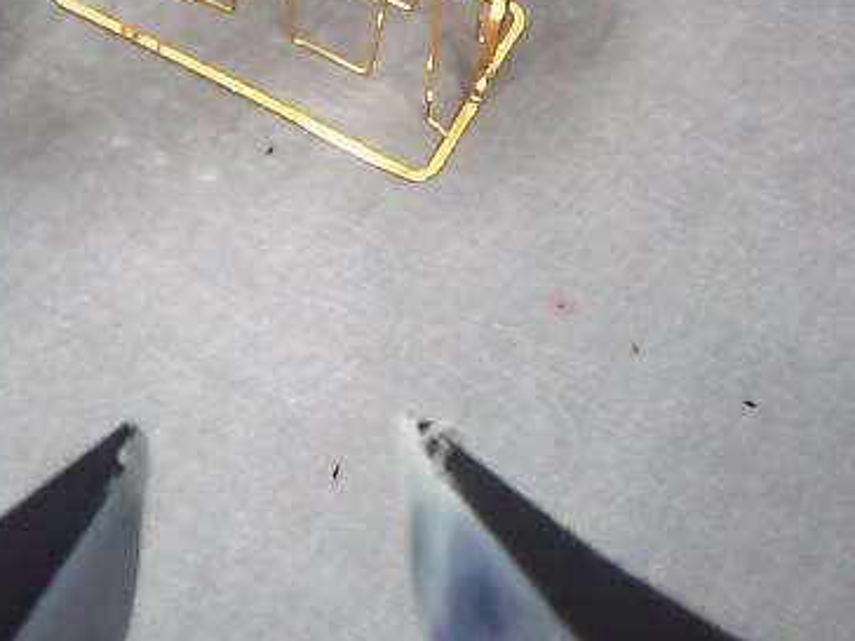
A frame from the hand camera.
Q: depth of the rack at <473, 85>
A: Close to 533 mm.
Q: The rack at <473, 85> sits on which side of the fingers, left or right?
A: Looks like right.
